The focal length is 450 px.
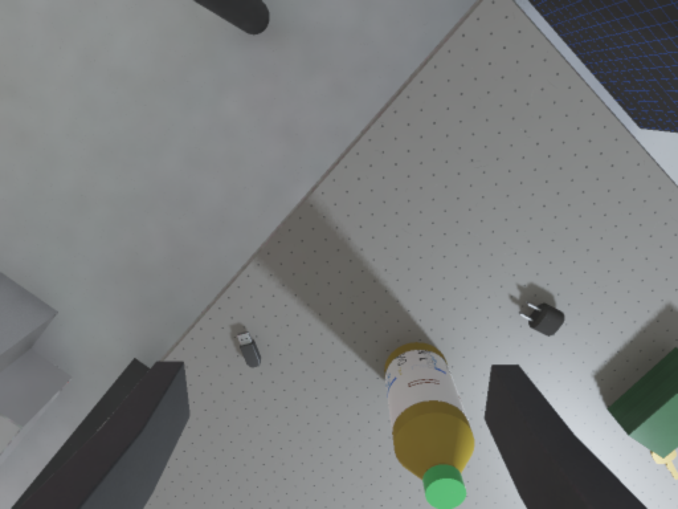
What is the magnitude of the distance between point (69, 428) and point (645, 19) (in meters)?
2.11

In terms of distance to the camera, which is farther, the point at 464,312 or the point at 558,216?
the point at 464,312

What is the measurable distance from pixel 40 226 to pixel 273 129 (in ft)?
2.65

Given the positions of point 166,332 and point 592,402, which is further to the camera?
point 166,332

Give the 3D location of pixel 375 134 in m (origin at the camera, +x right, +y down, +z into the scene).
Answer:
(0.032, -0.106, 0.395)

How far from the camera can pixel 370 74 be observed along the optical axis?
4.049ft

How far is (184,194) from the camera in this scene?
4.458 ft

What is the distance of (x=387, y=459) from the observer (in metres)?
0.52

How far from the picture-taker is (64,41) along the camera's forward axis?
1.22 metres

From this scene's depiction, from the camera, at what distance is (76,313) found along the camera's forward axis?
150.5cm

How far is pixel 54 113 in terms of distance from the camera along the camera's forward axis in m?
1.29

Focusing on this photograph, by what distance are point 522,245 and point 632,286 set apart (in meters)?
0.12

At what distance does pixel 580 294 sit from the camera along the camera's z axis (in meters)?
0.44

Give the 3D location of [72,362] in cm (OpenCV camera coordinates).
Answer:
(-94.0, 38.0, 157.1)

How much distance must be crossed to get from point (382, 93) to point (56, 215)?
3.492 feet

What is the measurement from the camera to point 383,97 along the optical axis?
125.3cm

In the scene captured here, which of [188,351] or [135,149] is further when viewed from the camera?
[135,149]
